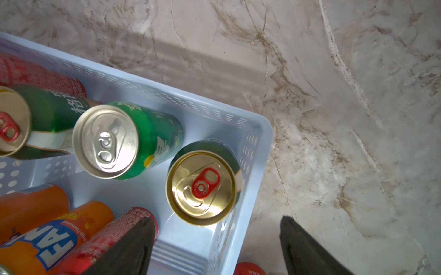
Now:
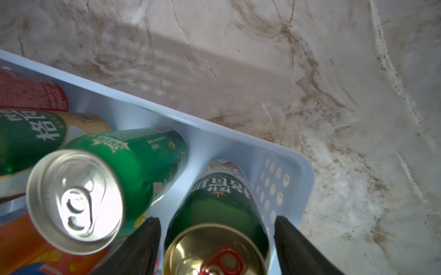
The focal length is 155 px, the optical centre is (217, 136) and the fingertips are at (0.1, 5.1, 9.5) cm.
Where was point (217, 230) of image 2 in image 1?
[204, 156]
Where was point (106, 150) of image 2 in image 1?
[126, 108]
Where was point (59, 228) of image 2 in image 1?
[91, 163]
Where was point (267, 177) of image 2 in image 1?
[246, 147]
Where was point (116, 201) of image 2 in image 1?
[133, 141]
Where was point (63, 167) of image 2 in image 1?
[98, 119]
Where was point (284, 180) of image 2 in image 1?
[255, 142]
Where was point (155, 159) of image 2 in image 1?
[159, 123]
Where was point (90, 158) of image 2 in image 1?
[116, 113]
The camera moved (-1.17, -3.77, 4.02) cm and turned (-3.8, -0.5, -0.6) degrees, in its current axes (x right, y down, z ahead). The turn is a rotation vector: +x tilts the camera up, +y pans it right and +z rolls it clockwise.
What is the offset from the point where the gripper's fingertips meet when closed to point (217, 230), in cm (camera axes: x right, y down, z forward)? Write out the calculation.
Same point in image 1: (204, 156)
Lens distortion: small
Without the rotation = (204, 156) rotated by (3.8, 0.5, 0.6) degrees = (205, 145)
Shift in y = 145 - 230 = -85 px
Pixels from centre = 145 - 136 = 9 px
Depth = (focal length * move down - pixels from centre * move ahead) / shift = (155 * (-3.77) - 9 * 4.02) / (-85) = (-584.35 - 36.18) / (-85) = -620.53 / (-85) = 7.3 cm
Right of the camera: about 0.0 cm
Down from the camera: about 4.1 cm
Offset = (right, down, depth) - fingertips = (0.0, 4.1, 7.3) - (0.1, 5.1, 9.5) = (-0.1, -1.0, -2.2) cm
Between the fingers? no
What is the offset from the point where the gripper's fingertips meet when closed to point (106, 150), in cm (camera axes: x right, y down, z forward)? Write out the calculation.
Same point in image 1: (126, 108)
Lens distortion: small
Without the rotation = (126, 108) rotated by (3.8, 0.5, 0.6) degrees = (127, 96)
Shift in y = 96 - 150 = -54 px
Pixels from centre = 96 - 136 = -40 px
Depth = (focal length * move down - pixels from centre * move ahead) / shift = (155 * (-3.77) - (-40) * 4.02) / (-54) = (-584.35 - (-160.8)) / (-54) = -423.55 / (-54) = 7.8 cm
Right of the camera = (x - centre x) * depth / focal length = (106 - 217) * 7.8 / 155 = -5.6 cm
Down from the camera = (y - centre y) * depth / focal length = (150 - 136) * 7.8 / 155 = 0.7 cm
Offset = (right, down, depth) - fingertips = (-5.6, 0.7, 7.8) - (0.1, 5.1, 9.5) = (-5.7, -4.4, -1.7) cm
Between the fingers? no
